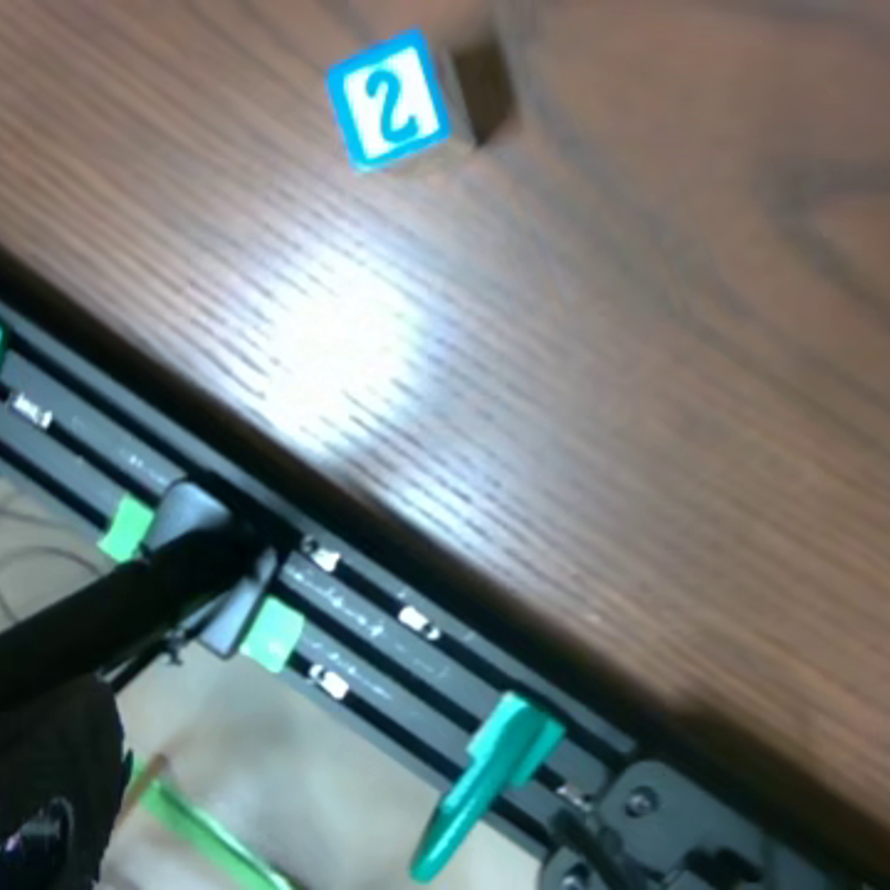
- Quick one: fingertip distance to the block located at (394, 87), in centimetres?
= 18.3
